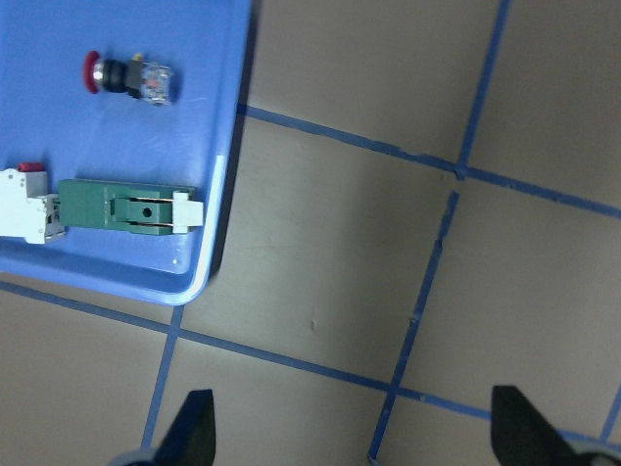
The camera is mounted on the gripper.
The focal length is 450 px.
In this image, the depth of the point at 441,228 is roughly 45.9 cm.
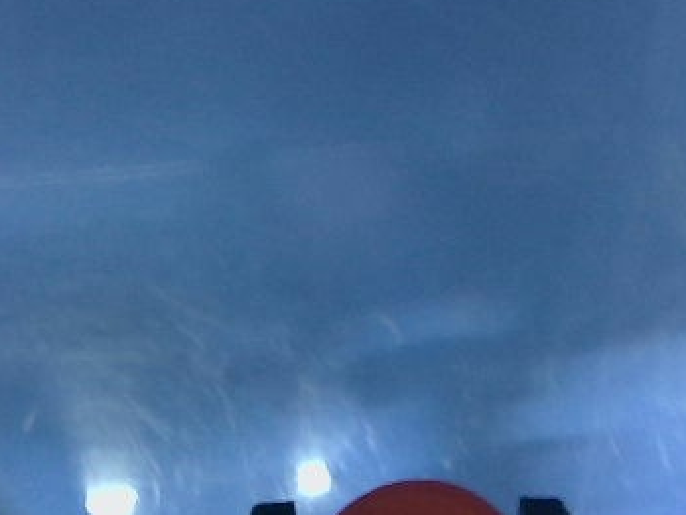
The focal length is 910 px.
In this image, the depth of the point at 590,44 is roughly 14.6 cm.
